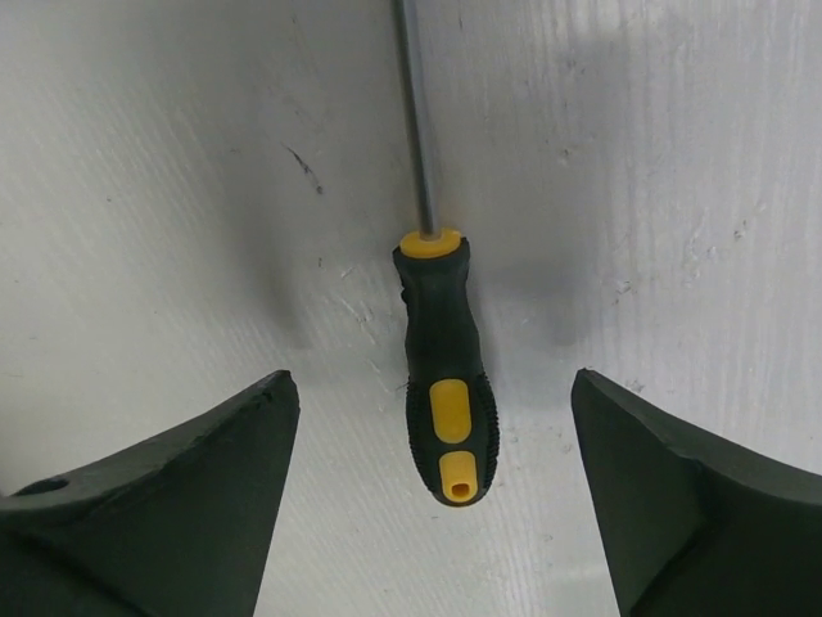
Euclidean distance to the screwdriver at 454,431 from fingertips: 1.5 centimetres.
